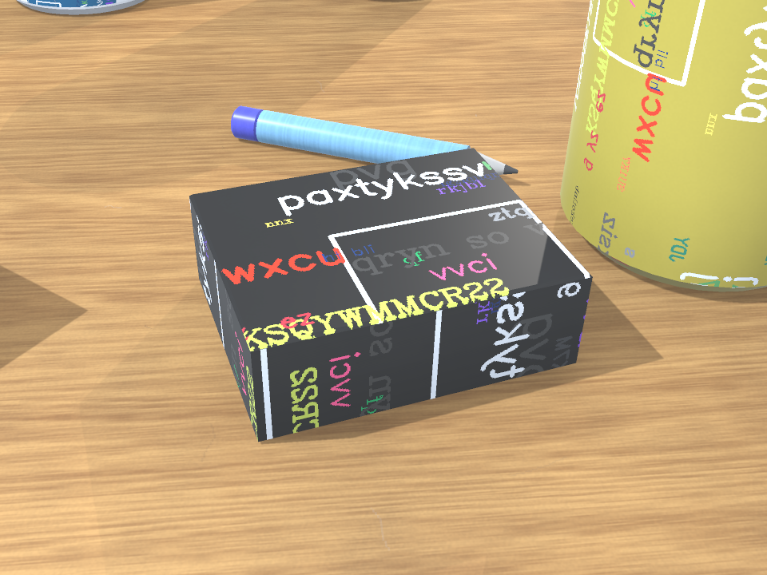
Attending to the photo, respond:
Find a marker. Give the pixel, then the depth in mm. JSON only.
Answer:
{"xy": [340, 138], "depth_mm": 323}

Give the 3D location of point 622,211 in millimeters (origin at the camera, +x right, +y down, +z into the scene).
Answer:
(68, -22, 265)

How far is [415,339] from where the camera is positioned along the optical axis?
0.219 metres

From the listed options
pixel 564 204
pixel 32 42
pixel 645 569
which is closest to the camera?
pixel 645 569

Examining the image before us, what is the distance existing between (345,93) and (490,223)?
14.9 cm

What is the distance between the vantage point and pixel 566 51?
41.2cm

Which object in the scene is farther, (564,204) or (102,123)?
(102,123)

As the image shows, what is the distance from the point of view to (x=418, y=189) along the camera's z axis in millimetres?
257

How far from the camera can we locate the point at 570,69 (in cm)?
39.7

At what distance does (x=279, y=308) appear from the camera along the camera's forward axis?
0.214 metres

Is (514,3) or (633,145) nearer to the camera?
(633,145)

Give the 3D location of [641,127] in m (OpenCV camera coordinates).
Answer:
(0.069, -0.043, 0.249)

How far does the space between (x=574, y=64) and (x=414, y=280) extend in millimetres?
214

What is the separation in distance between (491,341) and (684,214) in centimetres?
6.9

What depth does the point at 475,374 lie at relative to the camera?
0.233 meters

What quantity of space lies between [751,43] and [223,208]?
0.451 feet

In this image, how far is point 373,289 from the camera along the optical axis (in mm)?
221

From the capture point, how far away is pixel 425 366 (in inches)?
8.86
